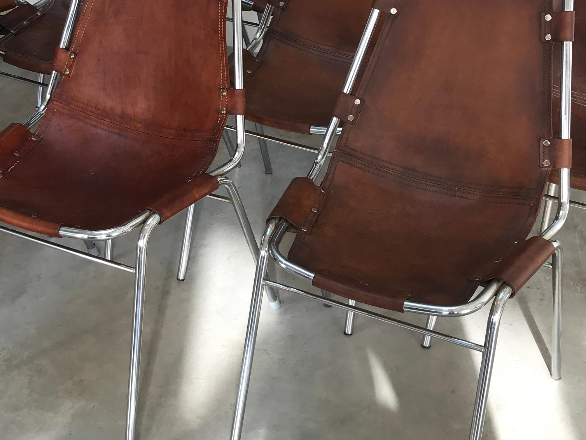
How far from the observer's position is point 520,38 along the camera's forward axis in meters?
2.06

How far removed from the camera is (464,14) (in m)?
2.10

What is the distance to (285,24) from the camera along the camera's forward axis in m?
2.92

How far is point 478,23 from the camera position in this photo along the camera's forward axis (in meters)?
2.10

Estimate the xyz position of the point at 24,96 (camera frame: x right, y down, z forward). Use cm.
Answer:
(-113, -52, 374)

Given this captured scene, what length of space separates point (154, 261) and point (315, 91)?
0.73m

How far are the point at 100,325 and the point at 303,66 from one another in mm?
1033

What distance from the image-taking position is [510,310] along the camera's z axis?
2.66 meters

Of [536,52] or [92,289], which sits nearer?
[536,52]

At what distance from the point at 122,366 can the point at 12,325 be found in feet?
1.20

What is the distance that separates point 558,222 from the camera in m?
1.98

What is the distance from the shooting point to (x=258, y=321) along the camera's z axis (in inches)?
83.5

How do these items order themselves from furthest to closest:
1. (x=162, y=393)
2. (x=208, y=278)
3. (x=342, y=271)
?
(x=208, y=278)
(x=162, y=393)
(x=342, y=271)

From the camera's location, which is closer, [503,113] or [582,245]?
[503,113]

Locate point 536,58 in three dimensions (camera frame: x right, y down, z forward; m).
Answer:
(0.57, -0.37, 2.06)

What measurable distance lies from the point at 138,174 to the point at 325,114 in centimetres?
64

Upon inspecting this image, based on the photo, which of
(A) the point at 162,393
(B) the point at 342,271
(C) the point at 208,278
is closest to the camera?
(B) the point at 342,271

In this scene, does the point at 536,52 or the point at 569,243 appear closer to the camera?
the point at 536,52

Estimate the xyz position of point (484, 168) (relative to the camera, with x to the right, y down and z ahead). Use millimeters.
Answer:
(464, -126, 2158)

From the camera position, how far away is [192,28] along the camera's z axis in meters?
2.28

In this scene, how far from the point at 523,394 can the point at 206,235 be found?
1133 mm

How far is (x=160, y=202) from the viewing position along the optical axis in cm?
197

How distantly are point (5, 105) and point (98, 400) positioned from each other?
183 cm
